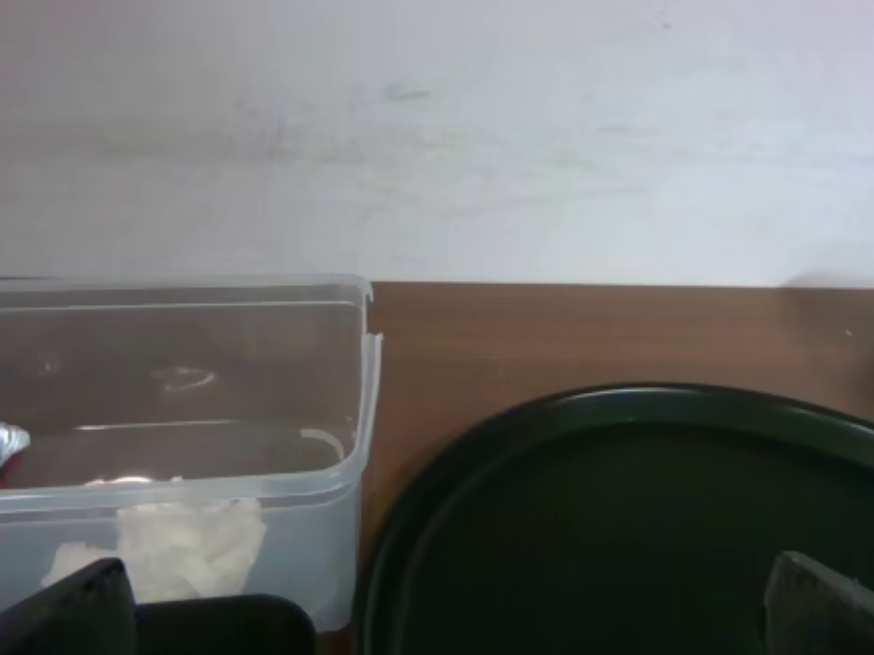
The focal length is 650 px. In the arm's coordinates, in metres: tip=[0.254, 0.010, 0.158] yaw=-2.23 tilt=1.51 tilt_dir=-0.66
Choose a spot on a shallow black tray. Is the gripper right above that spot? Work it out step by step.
Shallow black tray: pixel (587, 532)
Where the gripper would land: below the image
Error right in the image: about 0.071 m
Error up in the image: about 0.186 m
Image right, in the arm's axes = (cos(yaw), sin(yaw)) = (cos(-2.23), sin(-2.23)) = (-0.612, -0.790)
Image up, in the arm's axes = (-sin(yaw), cos(yaw)) = (0.790, -0.612)
Move = error right * image right + error up * image up = 0.071 * (-0.612, -0.790) + 0.186 * (0.790, -0.612) = (0.103, -0.170) m
New position = tip + move = (0.254, 0.010) + (0.103, -0.170) = (0.357, -0.160) m
Length of the move = sqrt(0.103^2 + (-0.170)^2) = 0.199 m
Lined up (within 0.02 m)? 0.199 >= 0.02, so no
